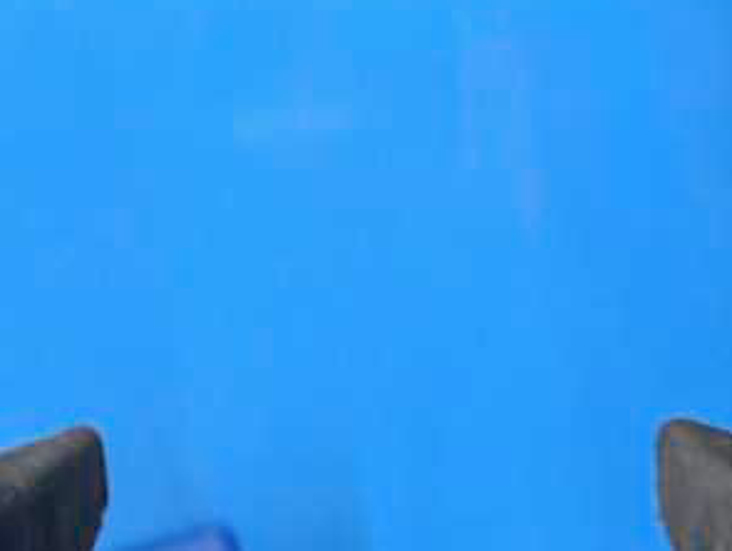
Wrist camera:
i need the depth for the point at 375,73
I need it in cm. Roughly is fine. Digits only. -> 47
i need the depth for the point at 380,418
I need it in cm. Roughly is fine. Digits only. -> 42
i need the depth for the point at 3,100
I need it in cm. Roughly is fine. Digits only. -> 46
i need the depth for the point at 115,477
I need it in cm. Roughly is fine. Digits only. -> 41
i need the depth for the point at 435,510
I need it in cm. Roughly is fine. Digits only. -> 41
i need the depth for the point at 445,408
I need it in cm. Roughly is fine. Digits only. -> 43
